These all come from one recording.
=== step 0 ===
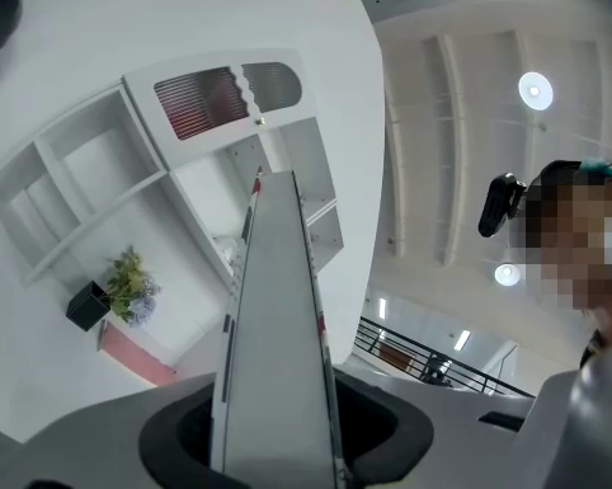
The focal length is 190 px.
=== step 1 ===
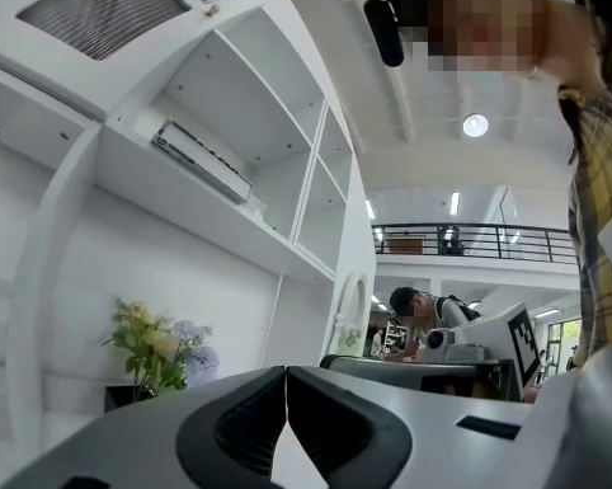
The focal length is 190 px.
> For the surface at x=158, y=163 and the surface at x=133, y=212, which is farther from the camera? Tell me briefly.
The surface at x=133, y=212 is farther.
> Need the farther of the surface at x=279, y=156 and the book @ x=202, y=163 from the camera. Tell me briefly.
It's the surface at x=279, y=156.
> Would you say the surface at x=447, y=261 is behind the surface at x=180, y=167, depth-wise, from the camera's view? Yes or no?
Yes
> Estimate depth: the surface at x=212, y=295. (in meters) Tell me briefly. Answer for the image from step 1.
Close to 0.507m.
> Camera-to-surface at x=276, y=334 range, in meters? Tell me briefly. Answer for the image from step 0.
Looks like 0.069m.
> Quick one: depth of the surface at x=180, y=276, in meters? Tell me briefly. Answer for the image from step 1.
Depth: 0.430m.
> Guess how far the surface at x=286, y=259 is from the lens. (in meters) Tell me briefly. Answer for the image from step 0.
That's 0.095m.
